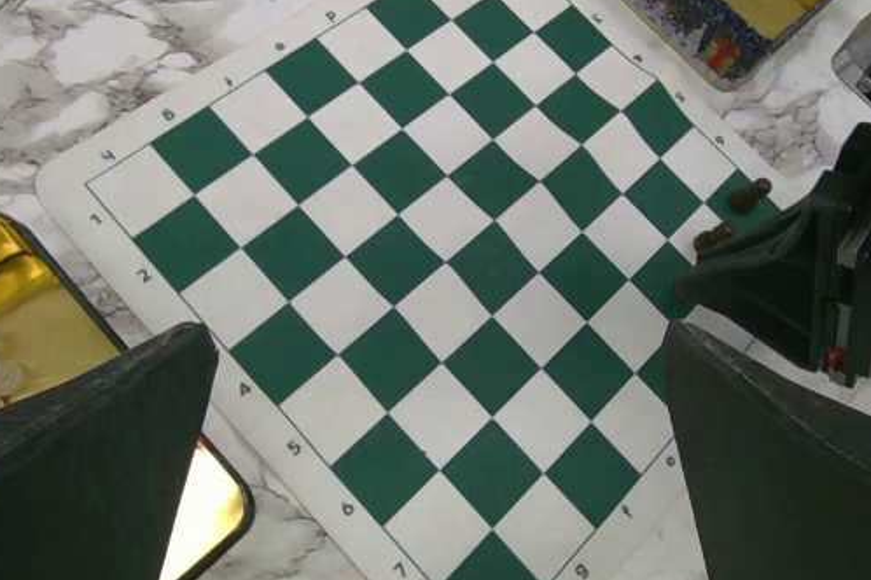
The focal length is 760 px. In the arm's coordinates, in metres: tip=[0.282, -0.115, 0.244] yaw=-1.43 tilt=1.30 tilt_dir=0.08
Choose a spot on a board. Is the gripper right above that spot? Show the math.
Board: pixel (417, 194)
Going straight down, the gripper lands at: (351, 479)
Error right in the image: about 0.026 m
Error up in the image: about 0.149 m
Image right, in the arm's axes = (cos(yaw), sin(yaw)) = (cos(-1.43), sin(-1.43)) = (0.140, -0.990)
Image up, in the arm's axes = (-sin(yaw), cos(yaw)) = (0.990, 0.140)
Move = error right * image right + error up * image up = 0.026 * (0.140, -0.990) + 0.149 * (0.990, 0.140) = (0.151, -0.005) m
Target = tip + move = (0.282, -0.115) + (0.151, -0.005) = (0.433, -0.120) m
Length of the move = sqrt(0.151^2 + (-0.005)^2) = 0.151 m
Lined up (within 0.02 m)? 0.151 >= 0.02, so no
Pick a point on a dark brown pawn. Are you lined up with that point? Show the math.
Dark brown pawn: pixel (745, 198)
Going straight down, the gripper lands at: (351, 479)
Error right in the image: about 0.220 m
Error up in the image: about 0.161 m
Image right, in the arm's axes = (cos(yaw), sin(yaw)) = (cos(-1.43), sin(-1.43)) = (0.140, -0.990)
Image up, in the arm's axes = (-sin(yaw), cos(yaw)) = (0.990, 0.140)
Move = error right * image right + error up * image up = 0.220 * (0.140, -0.990) + 0.161 * (0.990, 0.140) = (0.190, -0.195) m
Target = tip + move = (0.282, -0.115) + (0.190, -0.195) = (0.472, -0.310) m
Length of the move = sqrt(0.190^2 + (-0.195)^2) = 0.272 m
Lined up (within 0.02 m)? 0.272 >= 0.02, so no
